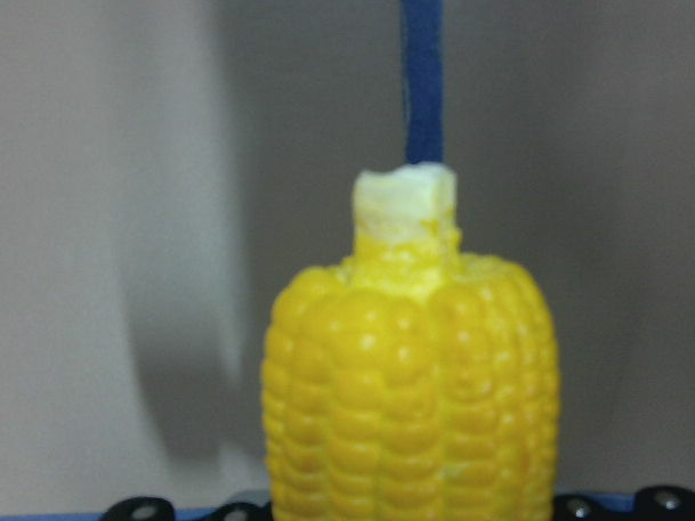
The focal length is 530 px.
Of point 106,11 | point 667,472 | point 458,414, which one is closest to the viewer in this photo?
point 458,414

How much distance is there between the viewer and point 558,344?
14.7cm

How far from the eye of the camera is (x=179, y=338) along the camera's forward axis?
5.71 inches

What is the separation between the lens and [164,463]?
5.98 inches

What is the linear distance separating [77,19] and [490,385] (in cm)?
12.7

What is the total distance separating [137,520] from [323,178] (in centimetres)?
8.8

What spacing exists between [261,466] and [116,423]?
43 millimetres

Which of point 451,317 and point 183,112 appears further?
point 183,112

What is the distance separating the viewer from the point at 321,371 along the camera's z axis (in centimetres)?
9.1

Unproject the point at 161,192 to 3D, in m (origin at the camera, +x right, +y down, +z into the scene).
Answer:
(-0.048, -0.018, 0.138)

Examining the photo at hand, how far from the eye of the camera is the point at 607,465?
15.4 centimetres

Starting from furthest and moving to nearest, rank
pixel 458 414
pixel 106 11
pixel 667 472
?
pixel 667 472
pixel 106 11
pixel 458 414

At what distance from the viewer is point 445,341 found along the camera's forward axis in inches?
3.53

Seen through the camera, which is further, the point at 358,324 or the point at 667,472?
the point at 667,472

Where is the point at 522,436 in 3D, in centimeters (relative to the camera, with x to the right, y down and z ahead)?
(3.1, 3.1, 9.3)

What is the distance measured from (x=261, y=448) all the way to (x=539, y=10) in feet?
0.45

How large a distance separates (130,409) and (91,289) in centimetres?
3.6

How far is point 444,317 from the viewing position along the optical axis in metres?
0.09

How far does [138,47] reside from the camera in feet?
0.43

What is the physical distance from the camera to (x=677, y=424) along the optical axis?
6.00 inches

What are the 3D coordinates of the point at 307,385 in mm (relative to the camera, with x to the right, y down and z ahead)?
(-7, 22, 93)

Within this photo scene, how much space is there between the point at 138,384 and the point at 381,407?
88mm
